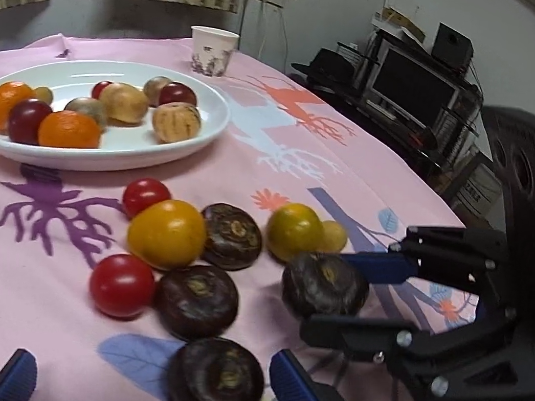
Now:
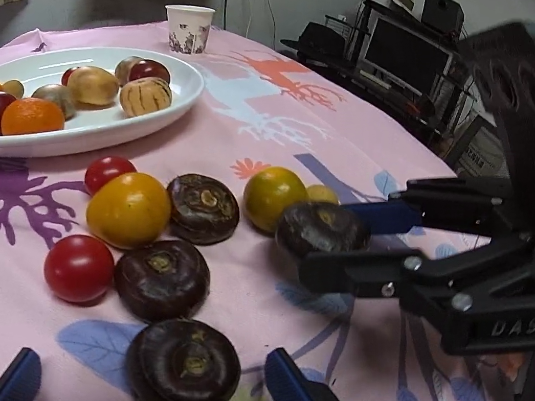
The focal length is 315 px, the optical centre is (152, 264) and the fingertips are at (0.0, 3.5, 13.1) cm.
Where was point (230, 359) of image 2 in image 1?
[256, 374]
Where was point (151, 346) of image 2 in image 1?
[193, 361]
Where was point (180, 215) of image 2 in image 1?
[213, 243]
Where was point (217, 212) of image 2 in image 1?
[245, 242]
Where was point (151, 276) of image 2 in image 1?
[191, 297]
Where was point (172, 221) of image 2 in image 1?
[205, 248]
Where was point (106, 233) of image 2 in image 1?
[146, 254]
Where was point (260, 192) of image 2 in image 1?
[283, 226]
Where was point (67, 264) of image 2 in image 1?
[112, 281]
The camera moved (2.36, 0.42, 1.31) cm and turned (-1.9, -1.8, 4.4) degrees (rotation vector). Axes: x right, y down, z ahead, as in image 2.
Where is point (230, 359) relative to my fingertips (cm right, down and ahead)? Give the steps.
In image 1: (256, 374)
Lens distortion: too large to triangulate
Estimated depth ≈ 11.1 cm
Right of the camera ≈ 2.9 cm
Down from the camera ≈ 3.5 cm
Offset = (right, down, depth) - fingertips = (2.9, 3.5, 11.1) - (0.0, 3.5, 13.1) = (2.9, 0.0, -2.0) cm
Between the fingers? maybe
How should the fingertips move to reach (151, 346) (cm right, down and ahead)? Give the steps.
In image 1: (193, 361)
Lens distortion: small
Corrected for the turn = (193, 361) rotated by (1.9, 1.8, -4.4) degrees = (210, 346)
Shift in x = 210 - 151 = 59 px
Pixels from centre = 210 - 152 = 58 px
Depth = (focal length * move right - pixels from centre * move ahead) / shift = (315 * 2.36 - 58 * 1.31) / 59 = (743.4 - 75.98) / 59 = 667.42 / 59 = 11.3 cm
Right of the camera = (x - centre x) * depth / focal length = (151 - 152) * 11.3 / 315 = 0.0 cm
Down from the camera = (y - centre y) * depth / focal length = (346 - 264) * 11.3 / 315 = 2.9 cm
Offset = (right, down, depth) - fingertips = (0.0, 2.9, 11.3) - (0.0, 3.5, 13.1) = (0.0, -0.6, -1.8) cm
Between the fingers? yes
